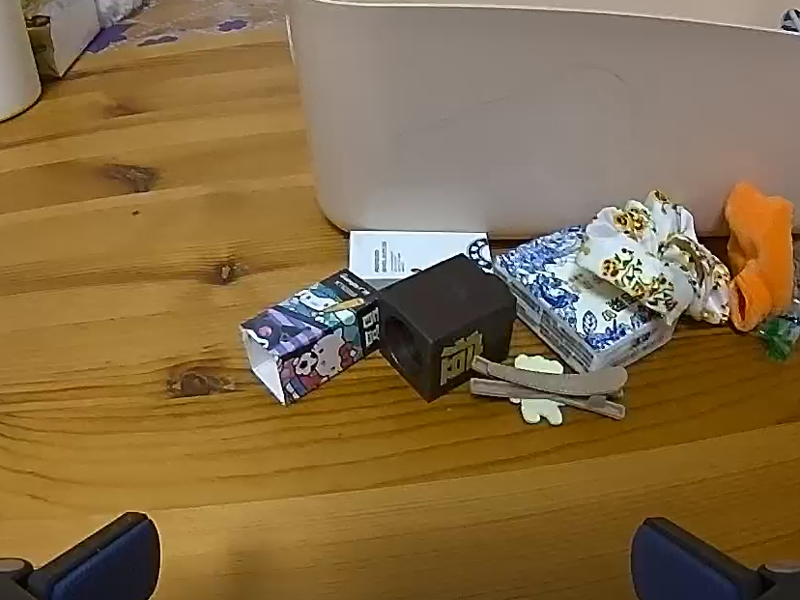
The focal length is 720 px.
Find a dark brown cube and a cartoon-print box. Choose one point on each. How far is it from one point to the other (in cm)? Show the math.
Dark brown cube: at (446, 326), depth ≈ 24.2 cm
Cartoon-print box: at (310, 336), depth ≈ 25.1 cm
Difference in the image plane ≈ 4.7 cm
Depth difference = 25.1 − 24.2 = 0.9 cm
Total distance = √(difference in the image plane² + depth difference²) = √(4.7² + 0.9²) = 4.8 cm
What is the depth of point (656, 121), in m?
0.265
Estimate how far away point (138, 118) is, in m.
0.416
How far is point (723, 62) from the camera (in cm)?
24.4
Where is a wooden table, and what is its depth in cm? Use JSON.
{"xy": [59, 258], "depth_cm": 32.0}
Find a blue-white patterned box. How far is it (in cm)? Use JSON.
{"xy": [590, 318], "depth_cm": 25.8}
